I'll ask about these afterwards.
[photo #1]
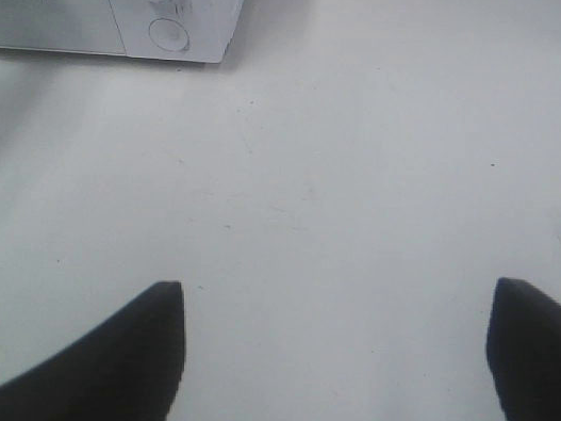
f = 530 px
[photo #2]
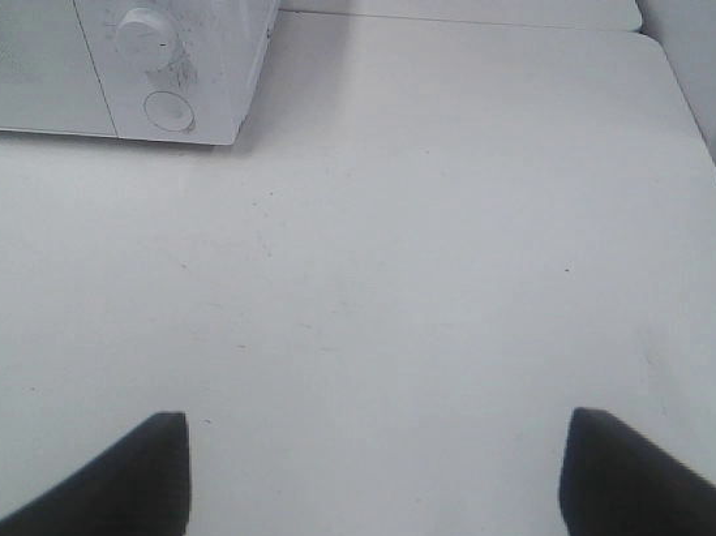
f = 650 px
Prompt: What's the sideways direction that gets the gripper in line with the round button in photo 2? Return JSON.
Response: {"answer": "left"}

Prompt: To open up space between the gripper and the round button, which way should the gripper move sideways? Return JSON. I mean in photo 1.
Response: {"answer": "right"}

